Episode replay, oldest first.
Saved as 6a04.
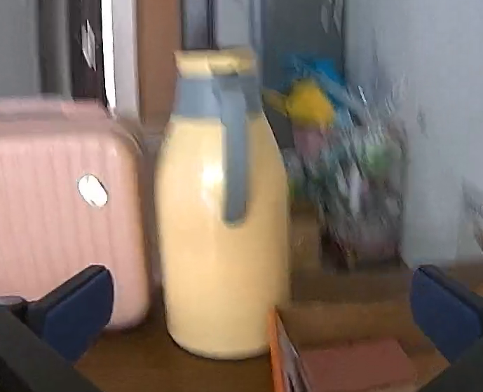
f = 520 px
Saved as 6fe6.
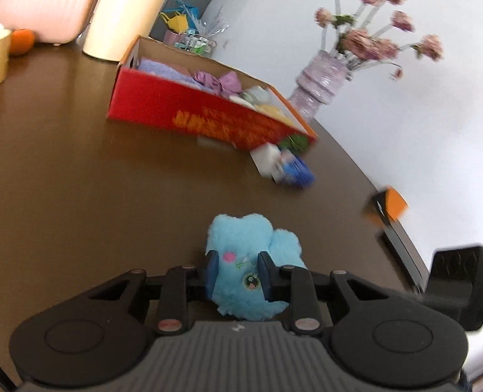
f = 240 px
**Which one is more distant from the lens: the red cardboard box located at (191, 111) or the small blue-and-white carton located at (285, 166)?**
the small blue-and-white carton

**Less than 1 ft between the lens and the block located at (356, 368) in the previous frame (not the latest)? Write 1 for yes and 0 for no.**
0

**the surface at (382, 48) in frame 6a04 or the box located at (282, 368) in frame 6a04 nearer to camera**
the box located at (282, 368) in frame 6a04

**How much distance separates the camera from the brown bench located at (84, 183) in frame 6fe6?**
0.6 ft

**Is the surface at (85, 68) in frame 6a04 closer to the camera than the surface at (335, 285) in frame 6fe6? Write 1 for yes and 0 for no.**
0

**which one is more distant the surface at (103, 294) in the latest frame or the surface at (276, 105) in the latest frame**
the surface at (276, 105) in the latest frame

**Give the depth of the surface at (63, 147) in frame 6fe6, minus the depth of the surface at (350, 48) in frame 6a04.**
-8.9 ft

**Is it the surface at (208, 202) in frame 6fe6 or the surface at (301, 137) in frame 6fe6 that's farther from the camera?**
the surface at (301, 137) in frame 6fe6

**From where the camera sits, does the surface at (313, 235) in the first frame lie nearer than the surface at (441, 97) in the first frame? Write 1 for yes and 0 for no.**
0

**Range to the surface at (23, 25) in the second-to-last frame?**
9.5 ft

